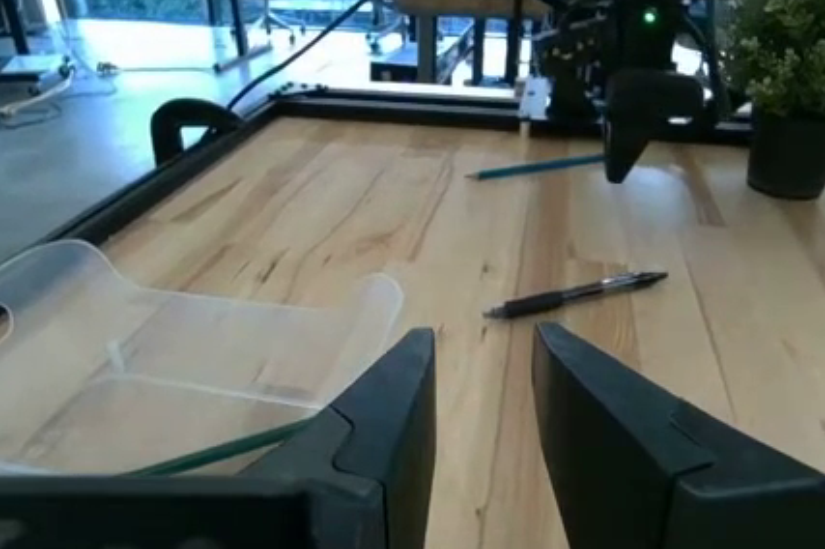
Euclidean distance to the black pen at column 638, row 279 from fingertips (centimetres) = 36
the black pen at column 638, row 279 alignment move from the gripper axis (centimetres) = 14 to the right / 12 down
